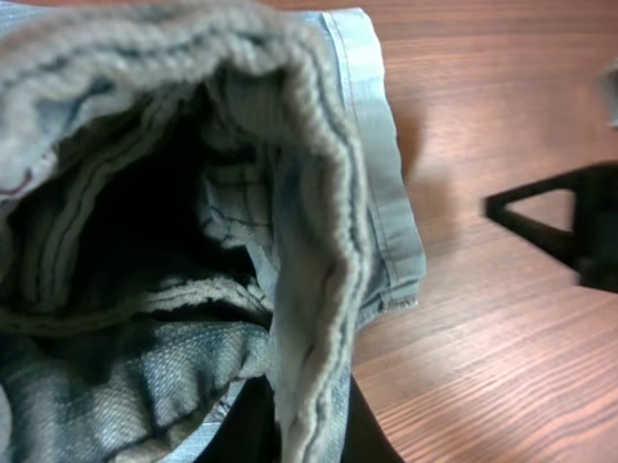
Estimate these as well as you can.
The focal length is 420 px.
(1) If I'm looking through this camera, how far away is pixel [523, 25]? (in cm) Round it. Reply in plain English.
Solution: The depth of pixel [523, 25] is 36 cm.
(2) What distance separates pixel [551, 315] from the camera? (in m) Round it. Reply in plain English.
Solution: From where the picture was taken, pixel [551, 315] is about 0.40 m away.
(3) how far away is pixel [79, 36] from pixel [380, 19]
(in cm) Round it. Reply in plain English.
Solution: From pixel [380, 19] to pixel [79, 36] it is 28 cm.
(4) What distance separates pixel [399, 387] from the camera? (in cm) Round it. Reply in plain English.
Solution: In camera coordinates, pixel [399, 387] has a depth of 33 cm.
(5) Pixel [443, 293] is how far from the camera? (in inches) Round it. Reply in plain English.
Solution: From where the picture was taken, pixel [443, 293] is about 13 in away.
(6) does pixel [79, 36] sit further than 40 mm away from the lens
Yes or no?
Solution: yes
